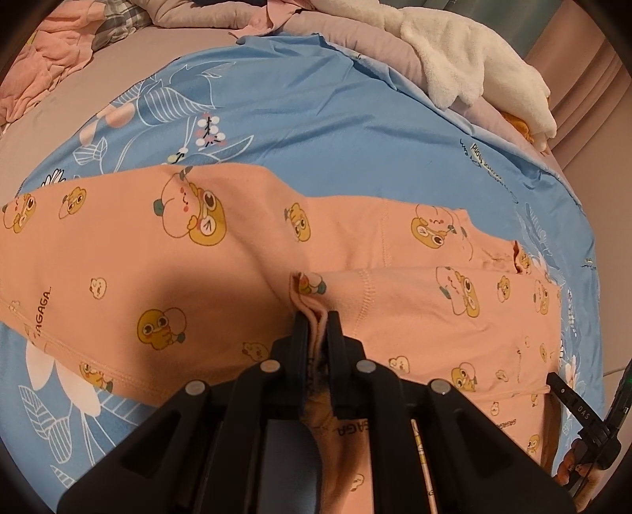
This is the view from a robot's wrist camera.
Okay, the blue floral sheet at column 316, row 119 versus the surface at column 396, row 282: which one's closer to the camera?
The surface at column 396, row 282.
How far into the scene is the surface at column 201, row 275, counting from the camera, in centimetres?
The surface at column 201, row 275 sits about 11.1 centimetres away.
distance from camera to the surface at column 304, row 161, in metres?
0.172 metres or so.
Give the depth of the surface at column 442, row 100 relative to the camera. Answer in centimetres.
32.7 centimetres, roughly.
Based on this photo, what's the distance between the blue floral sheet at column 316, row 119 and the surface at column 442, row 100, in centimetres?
~30.7 centimetres
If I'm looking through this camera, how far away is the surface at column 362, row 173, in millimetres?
I'd estimate 185 millimetres.
